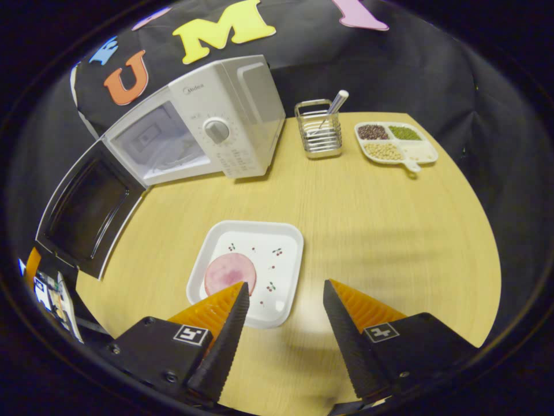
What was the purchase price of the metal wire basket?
The price of the basket cannot be determined from the photo.
The white microwave @ x=231, y=104 — depth? Roughly is fine. Answer in a sentence.
That's 22cm.
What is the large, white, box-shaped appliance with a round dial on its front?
A microwave oven
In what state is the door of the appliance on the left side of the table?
The door is wide open.
Of the point at x=142, y=244 and the white square plate @ x=283, y=268, which sits deeper in the scene? Tell me briefly.
The point at x=142, y=244.
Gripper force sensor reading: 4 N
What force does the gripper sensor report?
4 N
Between the utensil @ x=319, y=133 and the point at x=411, y=207, which is nearer the lens? Answer in a sentence.
That would be the point at x=411, y=207.
